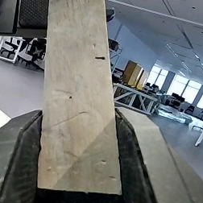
**Question:** Estimate, in the real 3D scene, the distance from the leg located at (x=75, y=17) to the surface at (x=125, y=142). Use a full sentence.
**Answer:** The vector from the leg located at (x=75, y=17) to the surface at (x=125, y=142) has a length of 7.2 cm.

**Question:** Compute the depth of the leg located at (x=75, y=17) in camera coordinates. Use a full sentence.
**Answer:** The leg located at (x=75, y=17) has a depth from the camera of 12.3 cm.

**Question:** Which one is more distant from the lens: the surface at (x=135, y=176) or the surface at (x=102, y=30)? Use a full sentence.
**Answer:** Between the surface at (x=135, y=176) and the surface at (x=102, y=30), the more distant from the lens is the surface at (x=102, y=30).

**Question:** Compute the depth of the surface at (x=105, y=93) in camera coordinates. Tell me briefly.
**Answer:** The surface at (x=105, y=93) is at a depth of 10.7 cm.

**Question:** Range to the surface at (x=74, y=4)? Use a full sentence.
**Answer:** The picture puts the surface at (x=74, y=4) at a depth of 12.6 cm.

**Question:** Identify the one closer to the camera: the surface at (x=125, y=142) or the surface at (x=74, y=14). Use a full sentence.
**Answer:** Of the two, the surface at (x=125, y=142) and the surface at (x=74, y=14), the one nearest the camera is the surface at (x=125, y=142).

**Question:** What's the depth of the surface at (x=4, y=6) in this frame? Use a full sentence.
**Answer:** The z-distance from the camera to the surface at (x=4, y=6) is 15.1 cm.

**Question:** Using depth, how far is the surface at (x=74, y=4) from the surface at (x=135, y=176)? Use a full sentence.
**Answer:** A string stretched from the surface at (x=74, y=4) to the surface at (x=135, y=176) would measure 9.4 cm.

